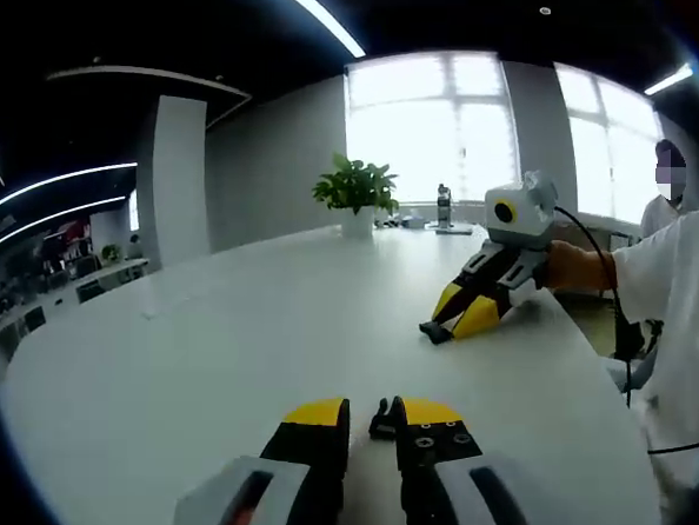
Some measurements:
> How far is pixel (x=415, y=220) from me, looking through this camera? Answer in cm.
130.8 centimeters
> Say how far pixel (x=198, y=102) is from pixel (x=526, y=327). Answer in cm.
376.8 centimeters
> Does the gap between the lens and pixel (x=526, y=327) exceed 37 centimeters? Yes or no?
No
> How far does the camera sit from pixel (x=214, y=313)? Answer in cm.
30.9 centimeters
